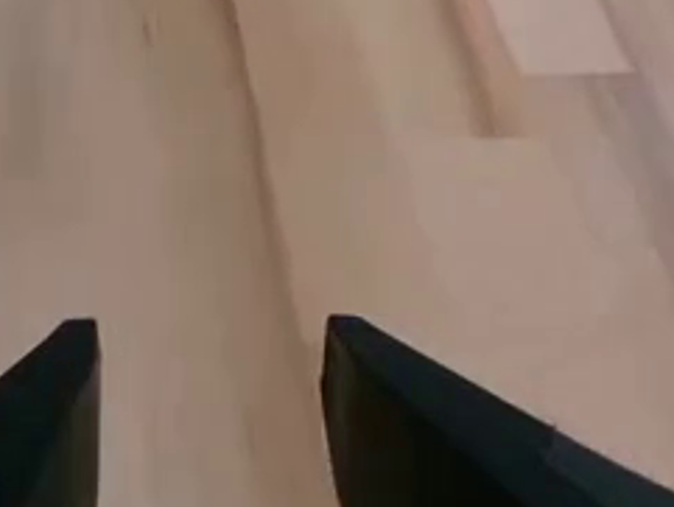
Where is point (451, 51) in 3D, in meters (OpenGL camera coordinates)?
(0.037, 0.068, -0.317)

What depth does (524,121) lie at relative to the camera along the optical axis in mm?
310

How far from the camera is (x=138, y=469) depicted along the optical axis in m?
0.219

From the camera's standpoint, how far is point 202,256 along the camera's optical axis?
25.3cm

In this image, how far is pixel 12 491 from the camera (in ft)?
0.203

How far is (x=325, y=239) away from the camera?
0.267 metres

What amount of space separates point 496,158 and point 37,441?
244mm

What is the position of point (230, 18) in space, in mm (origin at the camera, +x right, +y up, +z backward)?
(-35, 78, -299)

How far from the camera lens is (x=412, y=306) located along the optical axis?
0.864 ft

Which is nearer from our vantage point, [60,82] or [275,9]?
[60,82]

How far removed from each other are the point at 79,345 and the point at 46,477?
3.0cm

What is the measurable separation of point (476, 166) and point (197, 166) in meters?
0.088

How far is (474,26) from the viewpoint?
32.6cm

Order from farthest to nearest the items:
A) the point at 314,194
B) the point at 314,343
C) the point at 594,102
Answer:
1. the point at 594,102
2. the point at 314,194
3. the point at 314,343

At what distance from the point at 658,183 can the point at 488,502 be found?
0.839ft

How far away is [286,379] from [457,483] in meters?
0.167

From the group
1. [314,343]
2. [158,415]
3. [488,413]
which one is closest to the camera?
[488,413]

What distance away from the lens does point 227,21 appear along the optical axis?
29.9 cm

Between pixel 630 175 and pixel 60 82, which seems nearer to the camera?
pixel 60 82

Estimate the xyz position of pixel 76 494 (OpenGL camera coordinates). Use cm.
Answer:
(-2.4, -2.2, -8.2)

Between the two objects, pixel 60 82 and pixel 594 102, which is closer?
pixel 60 82

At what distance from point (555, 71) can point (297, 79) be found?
0.295ft

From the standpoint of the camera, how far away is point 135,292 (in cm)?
24.2
